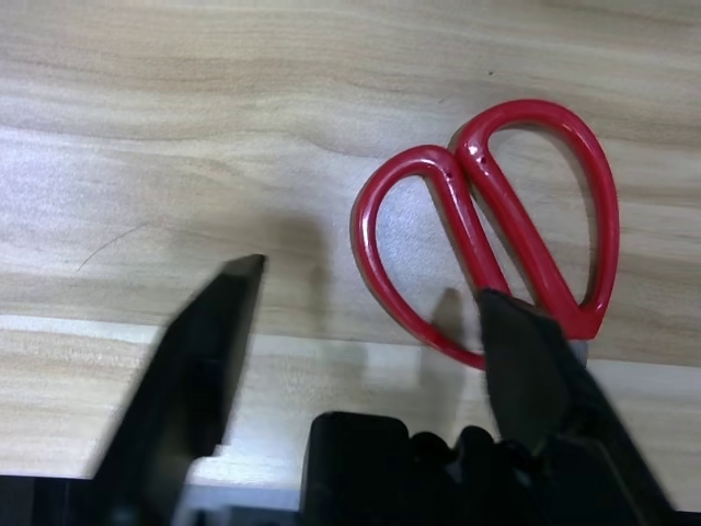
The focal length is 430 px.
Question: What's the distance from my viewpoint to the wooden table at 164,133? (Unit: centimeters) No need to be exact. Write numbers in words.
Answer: Fourteen centimetres

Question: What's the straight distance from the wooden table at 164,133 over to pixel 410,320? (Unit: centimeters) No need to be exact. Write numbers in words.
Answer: Ten centimetres

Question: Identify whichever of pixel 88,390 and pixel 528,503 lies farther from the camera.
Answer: Pixel 88,390

